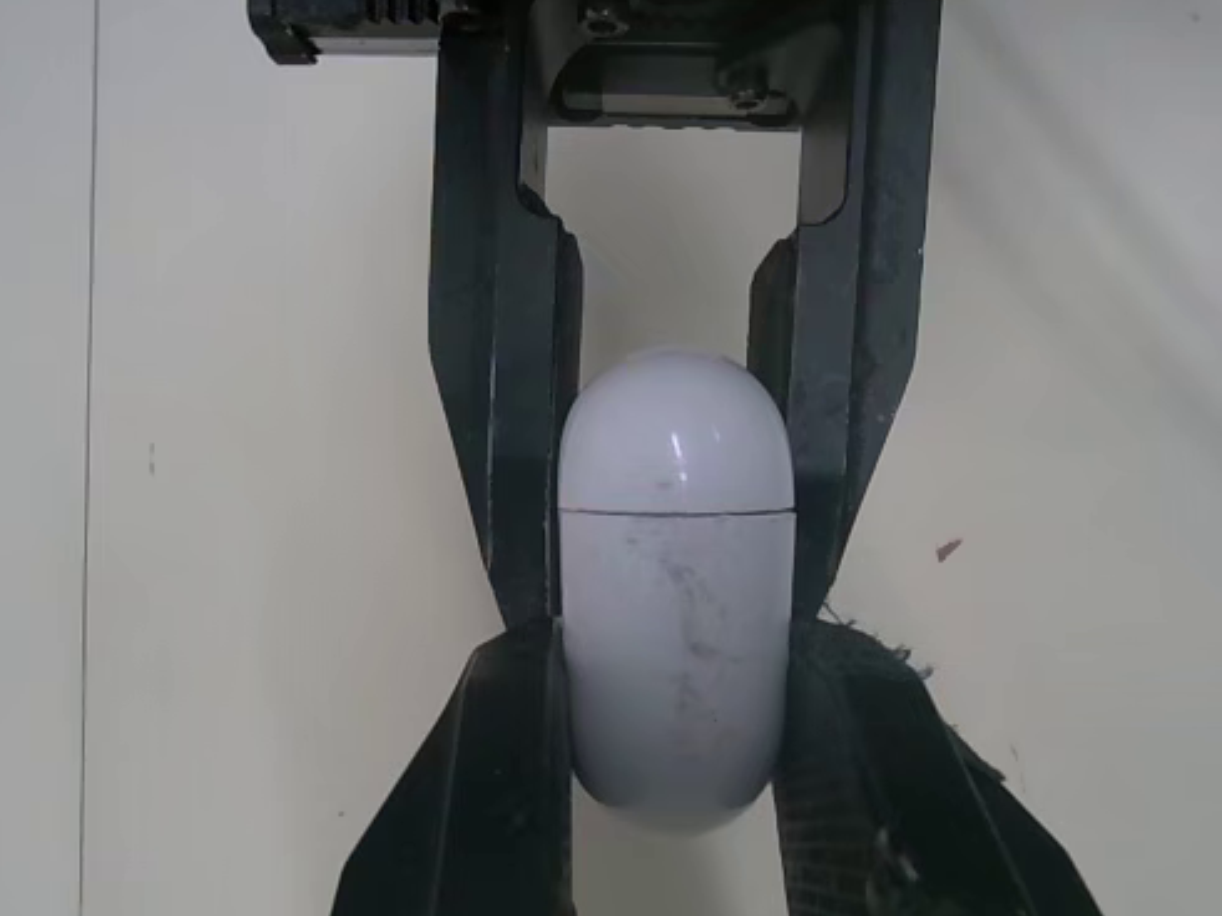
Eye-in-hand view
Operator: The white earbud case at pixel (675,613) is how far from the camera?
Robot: About 3.2 in.
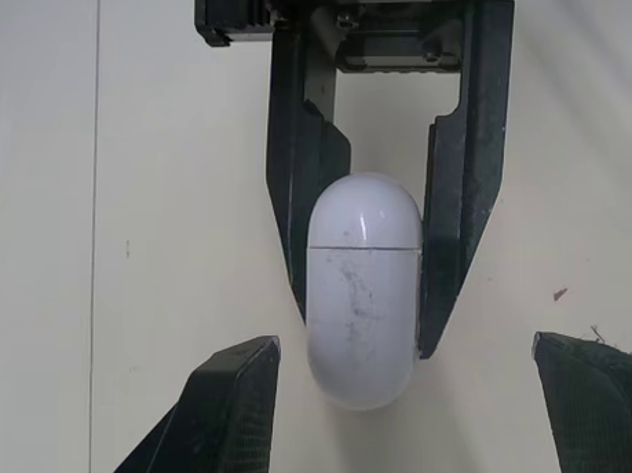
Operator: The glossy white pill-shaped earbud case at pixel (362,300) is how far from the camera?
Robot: About 3.8 in.
